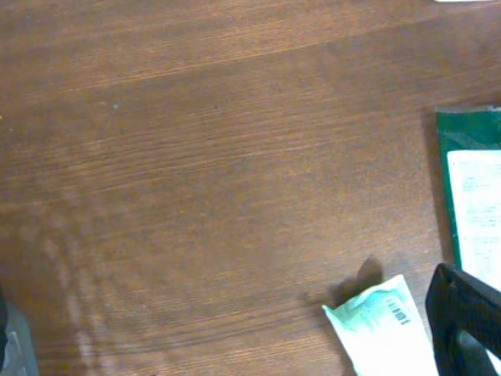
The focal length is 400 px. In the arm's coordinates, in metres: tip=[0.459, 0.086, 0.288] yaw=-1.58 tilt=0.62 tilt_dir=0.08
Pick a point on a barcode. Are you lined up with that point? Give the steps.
Barcode: pixel (395, 309)
Spot straight below the gripper: (224, 240)
Gap right in the picture: about 0.152 m
Gap up in the picture: about -0.058 m
Picture right, in the arm's axes = (cos(yaw), sin(yaw)) = (cos(-1.58), sin(-1.58)) = (-0.009, -1.000)
Picture up, in the arm's axes = (-sin(yaw), cos(yaw)) = (1.000, -0.009)
Move = gap right * picture right + gap up * picture up = 0.152 * (-0.009, -1.000) + (-0.058) * (1.000, -0.009) = (-0.059, -0.151) m
New position = tip + move = (0.459, 0.086) + (-0.059, -0.151) = (0.400, -0.065) m
Distance to move = sqrt((-0.059)^2 + (-0.151)^2) = 0.162 m
Lined up (within 0.02 m)? 0.162 >= 0.02, so no
